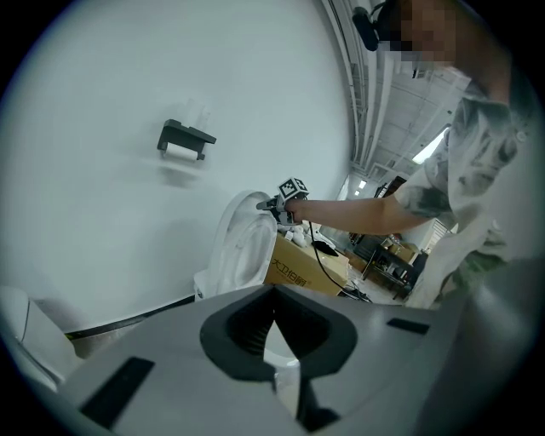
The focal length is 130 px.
Between the spot at pixel (x=347, y=165) and the spot at pixel (x=376, y=258), the one more in the foreground is the spot at pixel (x=376, y=258).
Between the spot at pixel (x=226, y=215) and the spot at pixel (x=312, y=134), the one more in the foreground is the spot at pixel (x=226, y=215).
Between the spot at pixel (x=234, y=231) and the spot at pixel (x=314, y=148), the one more in the foreground is the spot at pixel (x=234, y=231).
The direct distance between the spot at pixel (x=376, y=258) and the spot at pixel (x=226, y=215) works out to 143.4 inches.
The spot at pixel (x=165, y=139) lies at roughly 12.6 inches from the camera.
